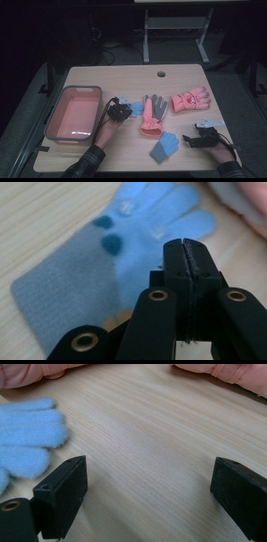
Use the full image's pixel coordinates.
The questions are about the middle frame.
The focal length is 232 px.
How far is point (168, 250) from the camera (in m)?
0.10
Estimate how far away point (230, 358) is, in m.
0.07
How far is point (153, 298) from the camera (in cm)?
7.2
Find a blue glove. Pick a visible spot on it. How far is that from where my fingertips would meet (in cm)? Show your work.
Where the fingertips would meet: at (183, 257), depth ~ 11.2 cm
Blue glove: at (112, 248), depth ~ 14.9 cm
Ahead = object depth - fingertip depth = 14.9 - 11.2 = 3.7 cm
Right of the fingertips ~ -4.2 cm
Down from the fingertips ~ -0.3 cm
Distance = sqrt(ahead**2 + right**2 + down**2) = sqrt(3.7**2 + (-4.2)**2 + (-0.3)**2) = 5.6 cm
